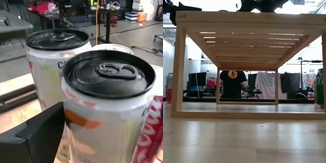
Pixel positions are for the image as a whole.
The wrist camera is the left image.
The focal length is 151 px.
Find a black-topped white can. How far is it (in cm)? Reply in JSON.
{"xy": [105, 110], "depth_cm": 7.2}
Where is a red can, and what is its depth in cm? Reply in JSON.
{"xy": [151, 128], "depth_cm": 13.6}
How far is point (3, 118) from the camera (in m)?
0.458
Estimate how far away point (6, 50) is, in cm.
279.7
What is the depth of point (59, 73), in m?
0.120
